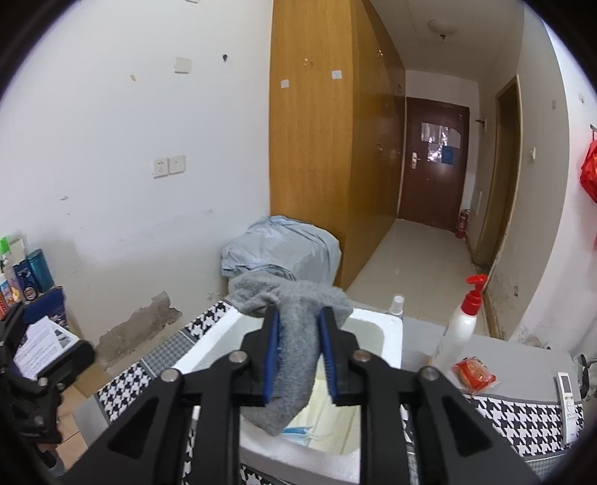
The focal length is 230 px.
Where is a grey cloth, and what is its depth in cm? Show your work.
Position in the image: (283, 246)
Opposite edges: (227, 244), (340, 253)
Size in the image = √((340 − 227)² + (253 − 244)²) = 113 px
Actual size ≈ 69.0 cm
Distance = focal length × actual size ÷ size in the image = 230 × 69.0 ÷ 113 = 140.4 cm
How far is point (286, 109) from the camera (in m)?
1.260
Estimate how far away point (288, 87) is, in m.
1.185
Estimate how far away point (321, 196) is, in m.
1.396
